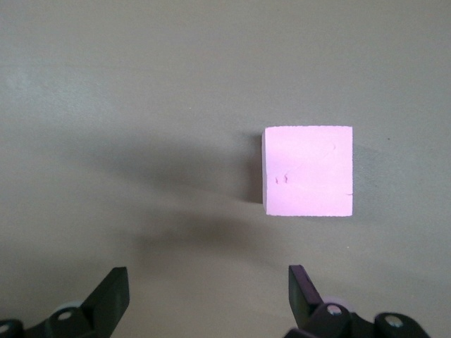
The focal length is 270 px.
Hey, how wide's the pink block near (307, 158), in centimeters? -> 6.1cm
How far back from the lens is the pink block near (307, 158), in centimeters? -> 18.8cm
